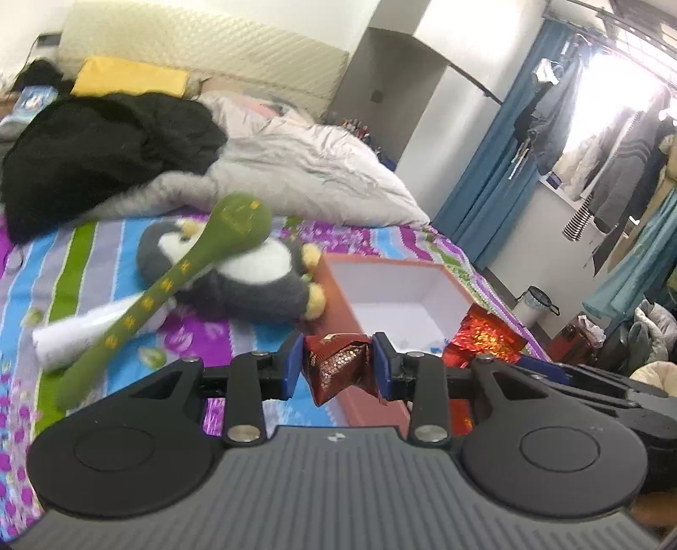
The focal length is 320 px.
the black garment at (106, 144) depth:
0.45m
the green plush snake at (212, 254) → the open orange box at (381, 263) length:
0.32m
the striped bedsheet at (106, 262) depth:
0.45m
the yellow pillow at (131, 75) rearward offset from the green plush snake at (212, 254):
0.69m
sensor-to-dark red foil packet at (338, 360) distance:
0.14m
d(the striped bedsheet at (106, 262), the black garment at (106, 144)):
0.23m
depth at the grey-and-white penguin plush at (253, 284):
0.46m
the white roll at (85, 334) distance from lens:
0.30m
